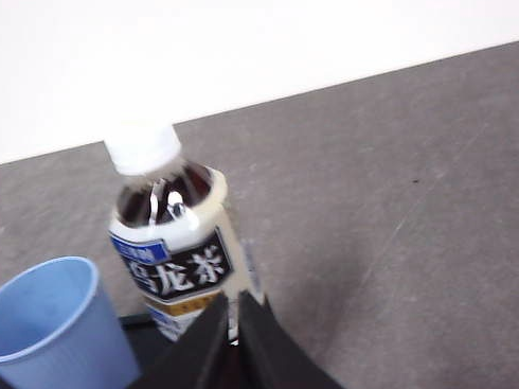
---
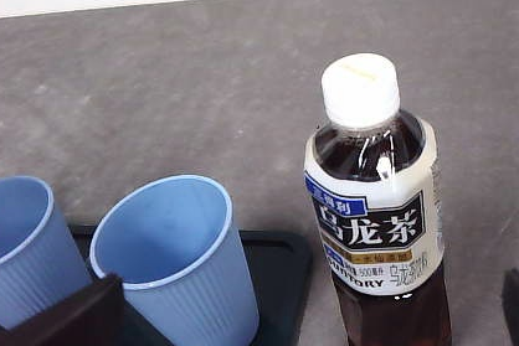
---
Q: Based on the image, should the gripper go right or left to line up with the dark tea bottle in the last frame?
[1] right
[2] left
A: [1] right
